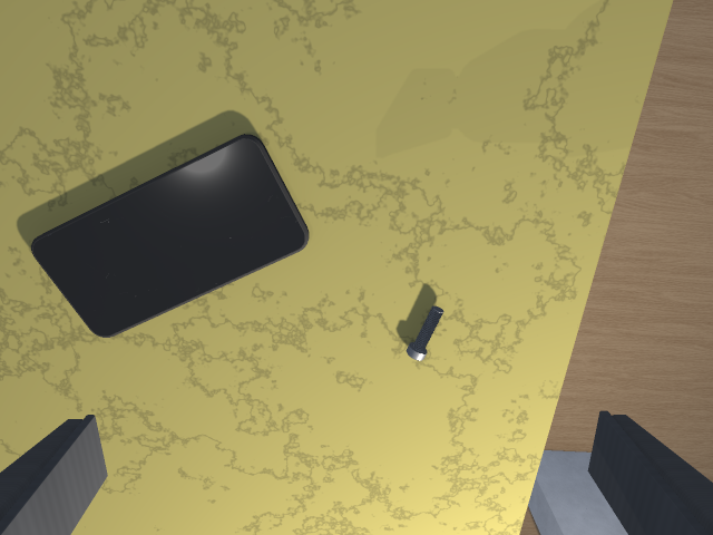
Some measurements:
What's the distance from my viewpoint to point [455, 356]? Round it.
0.32 m.

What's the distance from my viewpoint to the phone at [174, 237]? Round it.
0.27 m.

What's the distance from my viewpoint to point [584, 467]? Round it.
1.43 m.

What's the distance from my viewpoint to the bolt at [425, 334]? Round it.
0.30 m.

